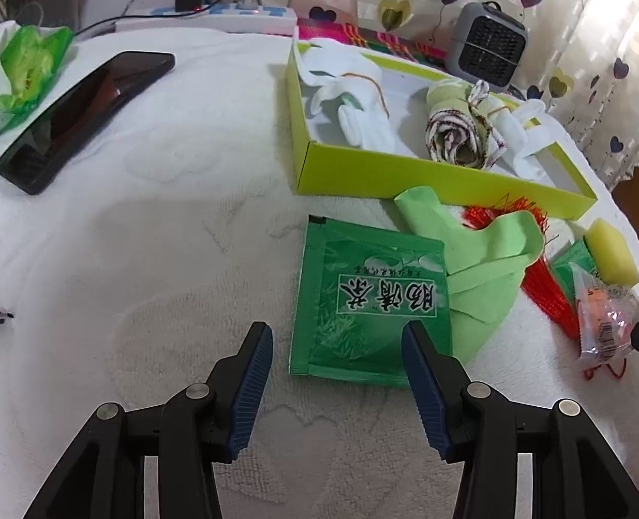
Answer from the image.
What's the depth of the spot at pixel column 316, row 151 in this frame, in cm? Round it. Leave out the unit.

15

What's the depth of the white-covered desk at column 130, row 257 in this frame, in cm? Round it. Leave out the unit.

13

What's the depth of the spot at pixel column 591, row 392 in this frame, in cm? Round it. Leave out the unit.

14

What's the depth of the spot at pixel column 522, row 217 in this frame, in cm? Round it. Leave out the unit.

18

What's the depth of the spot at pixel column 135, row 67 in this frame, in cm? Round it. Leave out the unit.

20

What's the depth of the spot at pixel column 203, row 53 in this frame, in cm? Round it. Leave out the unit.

25

